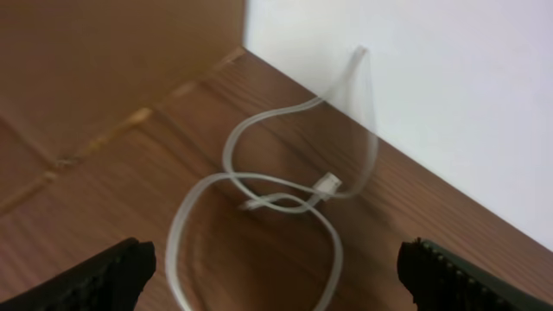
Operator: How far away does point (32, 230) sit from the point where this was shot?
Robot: ~0.200 metres
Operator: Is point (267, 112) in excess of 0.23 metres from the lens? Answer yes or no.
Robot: yes
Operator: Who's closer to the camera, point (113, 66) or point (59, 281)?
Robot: point (59, 281)
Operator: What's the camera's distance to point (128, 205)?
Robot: ~0.222 metres
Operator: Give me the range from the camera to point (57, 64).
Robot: ~0.168 metres
